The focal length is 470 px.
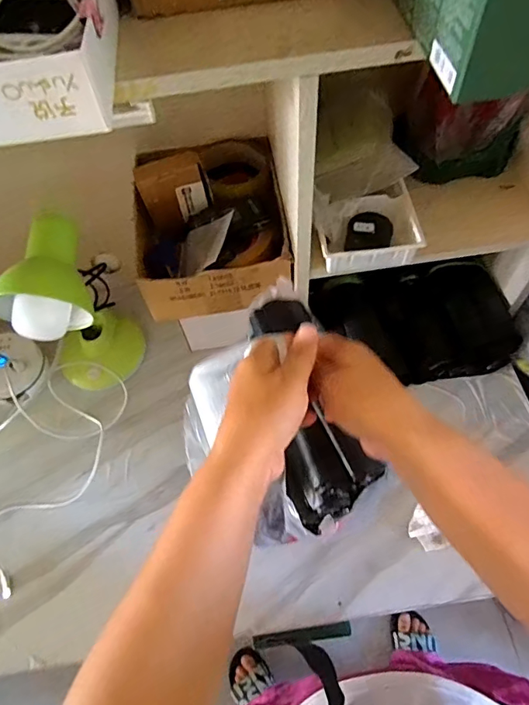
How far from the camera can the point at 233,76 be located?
341 millimetres

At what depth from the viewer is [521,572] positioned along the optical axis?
11.61 inches

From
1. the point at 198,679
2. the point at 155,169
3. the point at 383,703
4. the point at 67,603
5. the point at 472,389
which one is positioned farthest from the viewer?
the point at 472,389

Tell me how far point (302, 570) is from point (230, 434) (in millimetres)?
398

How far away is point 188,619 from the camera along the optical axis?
272 millimetres

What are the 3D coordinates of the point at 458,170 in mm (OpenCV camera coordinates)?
(244, -230, 587)

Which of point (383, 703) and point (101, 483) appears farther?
point (101, 483)

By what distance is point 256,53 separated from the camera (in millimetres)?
337

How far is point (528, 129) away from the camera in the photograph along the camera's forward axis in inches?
21.32

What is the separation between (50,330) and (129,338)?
0.269 metres

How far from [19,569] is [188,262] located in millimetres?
469

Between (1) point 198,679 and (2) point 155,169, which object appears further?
(2) point 155,169

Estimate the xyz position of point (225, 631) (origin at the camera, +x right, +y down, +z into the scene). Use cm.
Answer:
(-2.4, 17.3, 28.8)

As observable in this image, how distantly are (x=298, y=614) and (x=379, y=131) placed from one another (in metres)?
0.594

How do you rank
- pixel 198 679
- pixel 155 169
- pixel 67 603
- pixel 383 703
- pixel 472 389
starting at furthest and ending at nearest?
1. pixel 472 389
2. pixel 67 603
3. pixel 155 169
4. pixel 383 703
5. pixel 198 679

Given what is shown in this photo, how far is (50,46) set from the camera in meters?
0.311

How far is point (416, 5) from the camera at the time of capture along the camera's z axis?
0.324m

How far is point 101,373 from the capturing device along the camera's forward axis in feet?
2.424

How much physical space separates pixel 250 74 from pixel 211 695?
16.24 inches

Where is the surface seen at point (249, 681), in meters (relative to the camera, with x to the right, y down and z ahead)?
(-0.036, 0.776, 1.097)

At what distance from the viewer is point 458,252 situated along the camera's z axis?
1.803ft

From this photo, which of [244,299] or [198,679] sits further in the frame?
[244,299]

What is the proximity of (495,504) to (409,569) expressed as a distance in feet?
1.114
